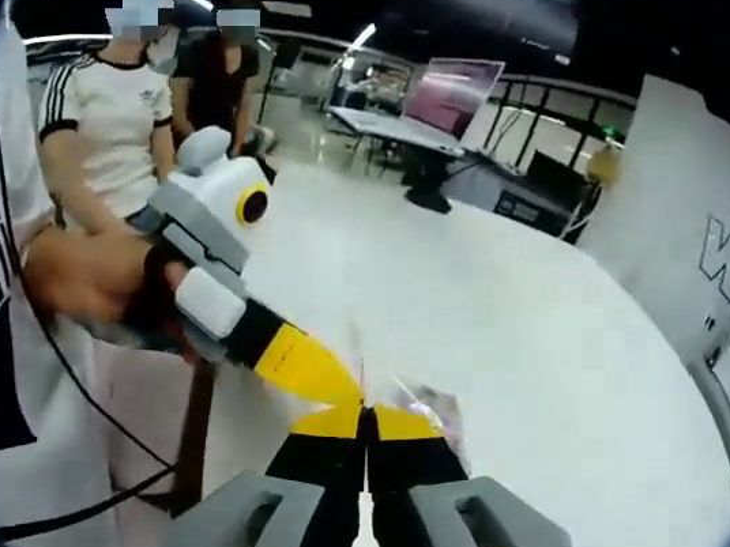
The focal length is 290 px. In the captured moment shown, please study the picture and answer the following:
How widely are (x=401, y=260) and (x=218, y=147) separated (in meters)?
0.264

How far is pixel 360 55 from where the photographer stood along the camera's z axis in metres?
3.971

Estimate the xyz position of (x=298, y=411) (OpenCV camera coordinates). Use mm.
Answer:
(-42, 90, 168)

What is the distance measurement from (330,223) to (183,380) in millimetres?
292

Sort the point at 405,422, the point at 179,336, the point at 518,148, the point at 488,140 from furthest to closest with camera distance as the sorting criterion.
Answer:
the point at 488,140, the point at 518,148, the point at 179,336, the point at 405,422

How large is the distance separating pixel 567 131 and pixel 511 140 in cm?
105.0

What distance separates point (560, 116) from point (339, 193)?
4.315 m

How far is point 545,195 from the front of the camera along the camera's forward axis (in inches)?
87.24

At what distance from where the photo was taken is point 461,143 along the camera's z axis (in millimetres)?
566

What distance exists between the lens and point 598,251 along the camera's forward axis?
207.3cm

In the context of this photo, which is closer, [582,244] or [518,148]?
[582,244]

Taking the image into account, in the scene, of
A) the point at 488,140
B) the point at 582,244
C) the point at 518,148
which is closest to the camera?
the point at 582,244

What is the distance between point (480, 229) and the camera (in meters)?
0.596

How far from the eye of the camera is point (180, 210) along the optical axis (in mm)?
136

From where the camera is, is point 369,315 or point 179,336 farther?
point 369,315

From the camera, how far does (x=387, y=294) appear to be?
302 mm

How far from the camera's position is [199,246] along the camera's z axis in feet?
0.446

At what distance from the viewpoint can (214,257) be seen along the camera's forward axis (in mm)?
164

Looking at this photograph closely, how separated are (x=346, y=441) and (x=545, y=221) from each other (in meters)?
2.790

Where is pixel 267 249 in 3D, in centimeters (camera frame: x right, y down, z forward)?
(-10.7, -2.6, 30.3)

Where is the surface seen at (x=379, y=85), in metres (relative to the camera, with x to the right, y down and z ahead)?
(0.239, -2.960, 3.821)

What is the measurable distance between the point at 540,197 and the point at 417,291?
7.946 feet

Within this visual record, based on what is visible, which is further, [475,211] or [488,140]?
[488,140]
